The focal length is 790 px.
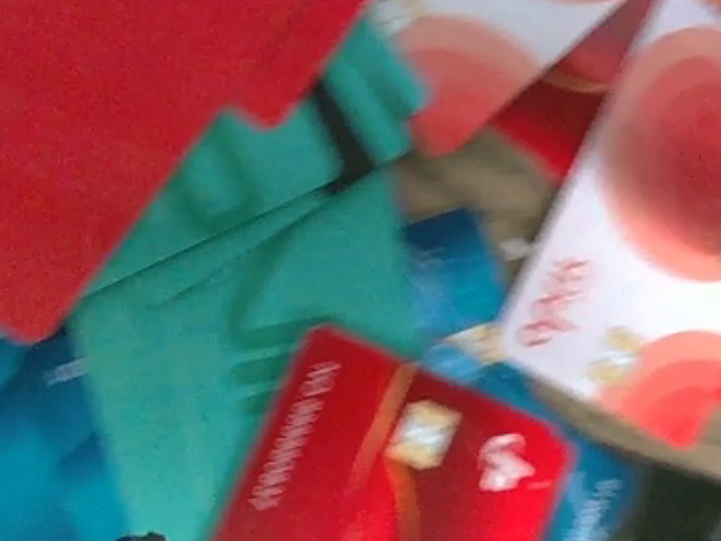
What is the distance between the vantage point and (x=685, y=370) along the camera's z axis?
0.163 metres

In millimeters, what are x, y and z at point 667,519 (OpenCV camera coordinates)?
(66, 54, 162)

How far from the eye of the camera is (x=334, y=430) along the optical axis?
143 mm

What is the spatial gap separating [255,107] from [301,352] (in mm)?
43

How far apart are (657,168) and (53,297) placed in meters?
0.117

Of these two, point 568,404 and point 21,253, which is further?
point 568,404

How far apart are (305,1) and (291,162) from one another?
0.090 feet

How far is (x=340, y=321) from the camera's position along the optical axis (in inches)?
5.70

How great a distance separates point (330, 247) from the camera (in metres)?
0.145

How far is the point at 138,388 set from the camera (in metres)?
0.137

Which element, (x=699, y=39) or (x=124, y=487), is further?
(x=699, y=39)

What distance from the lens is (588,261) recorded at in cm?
15.7

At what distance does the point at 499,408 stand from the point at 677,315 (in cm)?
4.5

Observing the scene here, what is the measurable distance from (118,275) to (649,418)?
0.354 feet

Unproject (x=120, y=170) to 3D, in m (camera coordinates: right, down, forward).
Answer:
(-0.038, -0.016, 0.132)

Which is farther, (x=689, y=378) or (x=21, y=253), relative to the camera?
(x=689, y=378)

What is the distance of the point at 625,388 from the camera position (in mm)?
159

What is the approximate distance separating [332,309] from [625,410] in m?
0.066

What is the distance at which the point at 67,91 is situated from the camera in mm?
130

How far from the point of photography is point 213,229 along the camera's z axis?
13.7cm

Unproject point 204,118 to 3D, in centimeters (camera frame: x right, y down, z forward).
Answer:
(-2.5, -2.5, 13.5)
